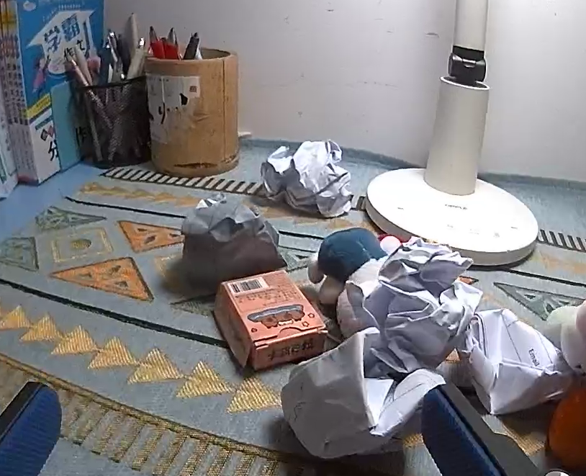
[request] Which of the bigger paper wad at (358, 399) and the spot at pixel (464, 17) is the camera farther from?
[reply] The spot at pixel (464, 17).
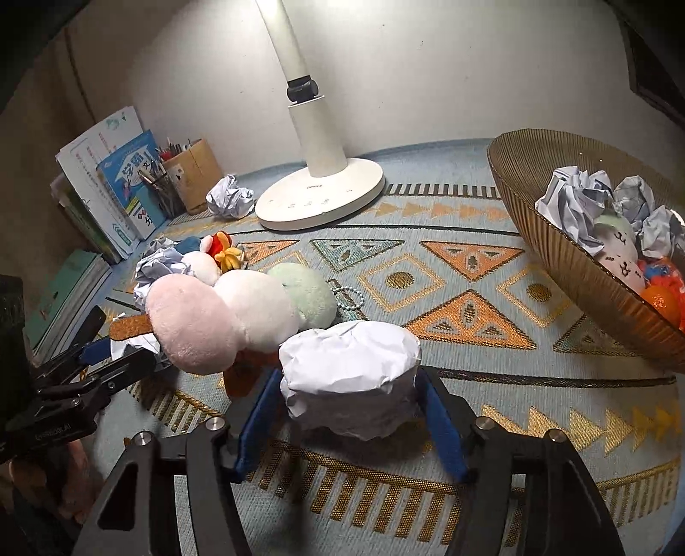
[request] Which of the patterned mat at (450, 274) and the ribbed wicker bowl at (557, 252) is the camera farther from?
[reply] The patterned mat.
